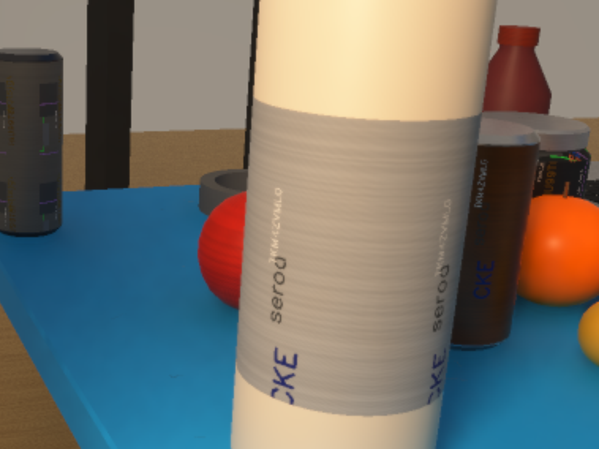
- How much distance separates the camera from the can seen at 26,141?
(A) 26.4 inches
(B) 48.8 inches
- A
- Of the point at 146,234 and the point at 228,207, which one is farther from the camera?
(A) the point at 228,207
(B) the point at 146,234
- B
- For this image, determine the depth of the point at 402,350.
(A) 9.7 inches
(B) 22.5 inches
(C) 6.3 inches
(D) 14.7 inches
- D
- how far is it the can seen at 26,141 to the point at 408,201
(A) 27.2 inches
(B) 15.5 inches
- B
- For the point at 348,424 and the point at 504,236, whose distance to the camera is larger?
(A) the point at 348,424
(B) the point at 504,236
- B
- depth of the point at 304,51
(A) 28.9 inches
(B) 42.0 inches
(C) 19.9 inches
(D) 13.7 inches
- D
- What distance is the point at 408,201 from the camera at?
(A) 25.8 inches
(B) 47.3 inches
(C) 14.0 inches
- C
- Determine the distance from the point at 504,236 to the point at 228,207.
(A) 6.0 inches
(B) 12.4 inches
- A
